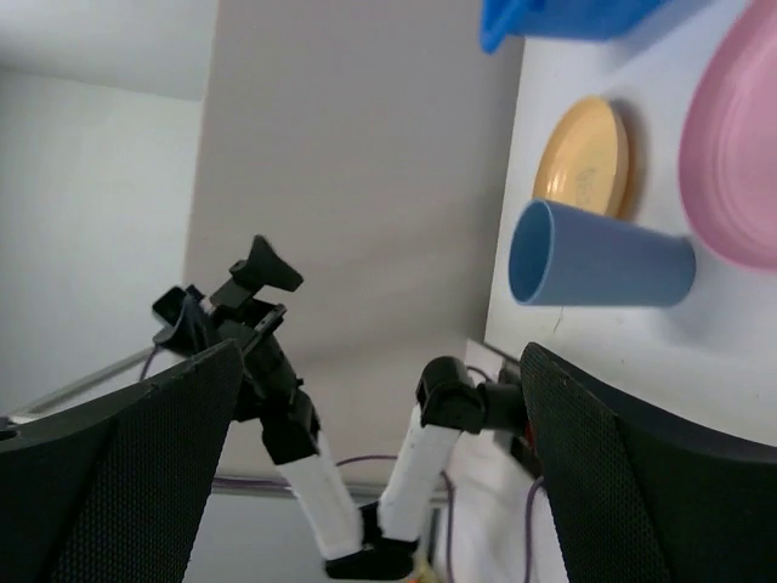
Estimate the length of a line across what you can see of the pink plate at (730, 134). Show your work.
True span ≈ 16.3 cm
Edge pixels: (727, 34), (727, 259)
Apparent span = 259 − 34 = 225 px
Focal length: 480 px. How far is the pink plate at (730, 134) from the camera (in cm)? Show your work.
Distance from the camera = focal length × true span ÷ apparent span = 480 × 16.3 ÷ 225 = 34.8 cm
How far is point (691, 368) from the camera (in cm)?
36.3
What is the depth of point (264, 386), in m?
0.545
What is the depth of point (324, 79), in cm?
86.1
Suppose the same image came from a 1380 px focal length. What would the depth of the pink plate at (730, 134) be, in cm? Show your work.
Distance from the camera = focal length × true span ÷ apparent span = 1380 × 16.3 ÷ 225 = 100.0 cm
